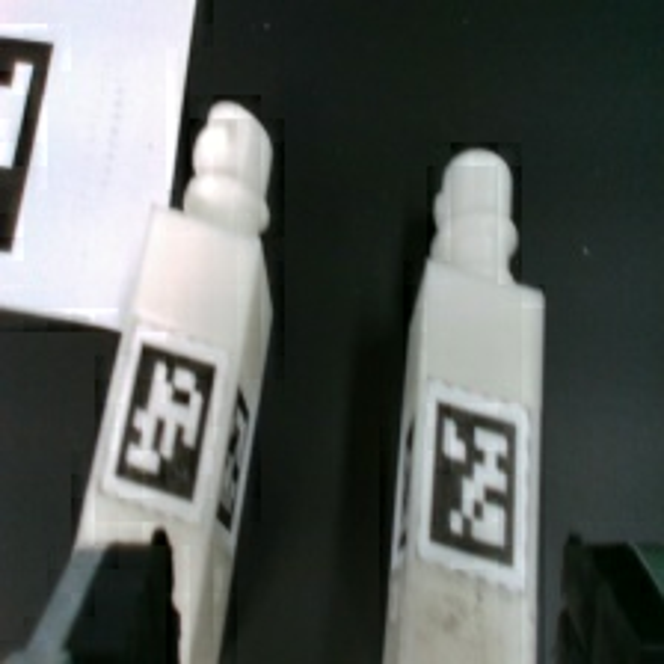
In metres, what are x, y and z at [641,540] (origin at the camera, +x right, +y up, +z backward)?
(0.089, -0.035, -0.137)

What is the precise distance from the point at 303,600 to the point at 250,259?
0.056 m

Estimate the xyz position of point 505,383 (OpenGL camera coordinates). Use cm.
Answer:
(4.2, -0.8, -11.5)

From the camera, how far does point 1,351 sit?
0.477ft

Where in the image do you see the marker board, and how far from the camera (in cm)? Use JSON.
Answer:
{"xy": [105, 149], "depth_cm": 16.0}

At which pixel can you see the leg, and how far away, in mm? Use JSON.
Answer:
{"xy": [197, 327], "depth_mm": 117}

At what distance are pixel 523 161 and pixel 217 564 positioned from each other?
0.404ft

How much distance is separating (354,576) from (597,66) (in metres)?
0.134

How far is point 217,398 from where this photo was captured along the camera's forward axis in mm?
114

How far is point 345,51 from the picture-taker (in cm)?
17.0

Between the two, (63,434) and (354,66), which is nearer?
(63,434)

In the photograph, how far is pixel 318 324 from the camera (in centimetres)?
14.9

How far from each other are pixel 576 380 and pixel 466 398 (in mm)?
54

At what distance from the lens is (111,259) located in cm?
15.2

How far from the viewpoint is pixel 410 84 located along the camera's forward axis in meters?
0.168

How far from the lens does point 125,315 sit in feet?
0.486

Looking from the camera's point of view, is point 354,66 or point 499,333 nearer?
point 499,333

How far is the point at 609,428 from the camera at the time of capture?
14.4cm

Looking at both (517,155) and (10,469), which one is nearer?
(10,469)
